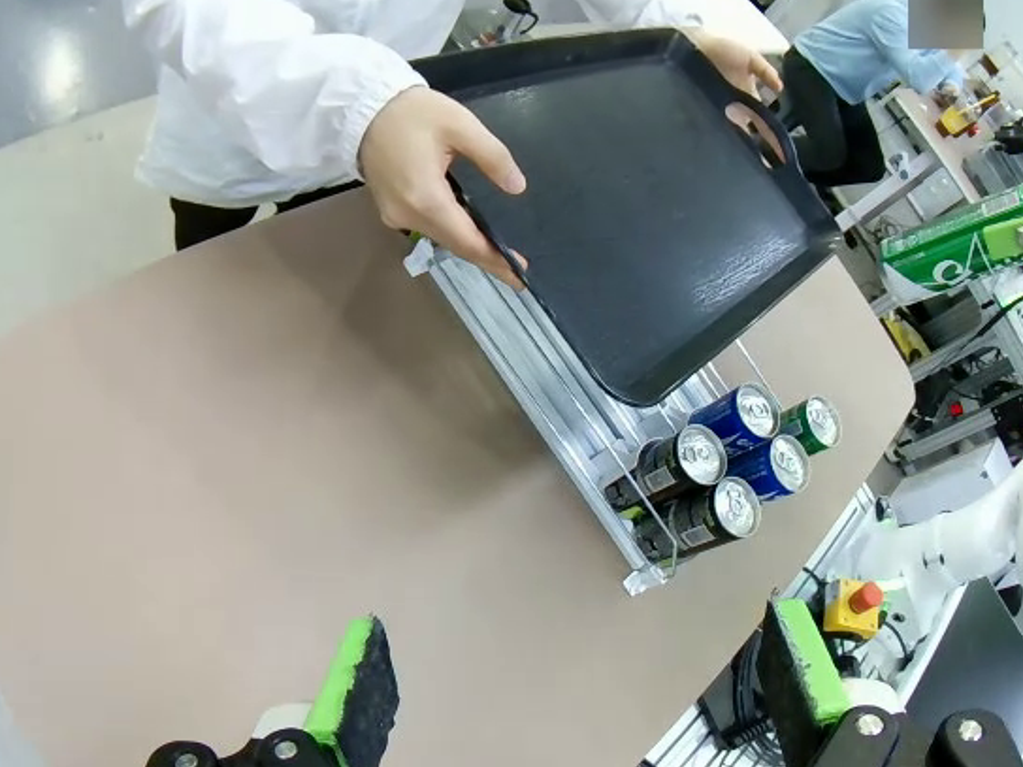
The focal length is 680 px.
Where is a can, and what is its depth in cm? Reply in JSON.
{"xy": [682, 462], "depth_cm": 53.1}
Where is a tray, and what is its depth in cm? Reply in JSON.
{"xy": [662, 234], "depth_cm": 51.7}
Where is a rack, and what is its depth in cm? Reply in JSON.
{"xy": [594, 434], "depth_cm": 64.8}
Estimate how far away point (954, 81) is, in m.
2.000
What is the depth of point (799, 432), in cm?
60.6
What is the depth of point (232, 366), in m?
0.517
